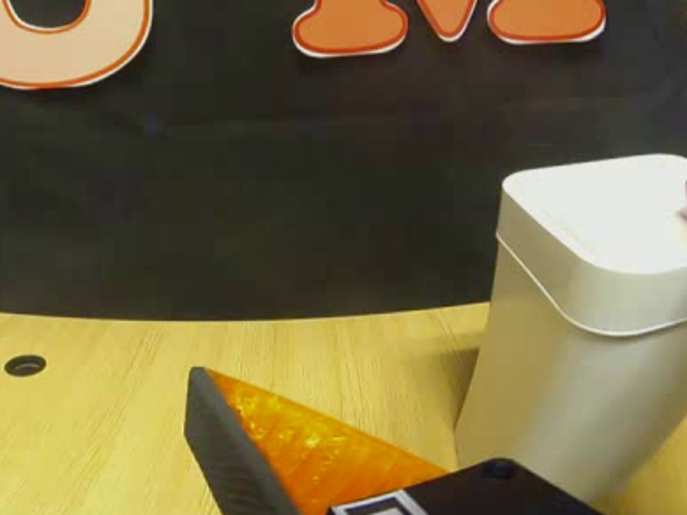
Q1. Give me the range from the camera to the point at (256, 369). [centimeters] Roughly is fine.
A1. 61 cm

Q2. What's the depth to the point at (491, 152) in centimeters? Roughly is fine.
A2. 62 cm

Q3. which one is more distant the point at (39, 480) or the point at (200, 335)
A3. The point at (200, 335)

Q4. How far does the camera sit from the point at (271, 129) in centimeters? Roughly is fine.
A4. 57 cm

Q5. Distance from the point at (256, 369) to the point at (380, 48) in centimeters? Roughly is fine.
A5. 39 cm

